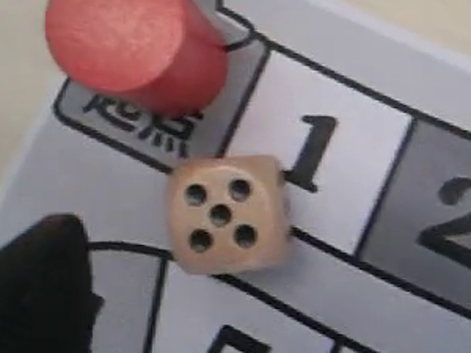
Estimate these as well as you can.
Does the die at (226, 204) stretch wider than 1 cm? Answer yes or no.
yes
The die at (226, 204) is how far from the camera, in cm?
19
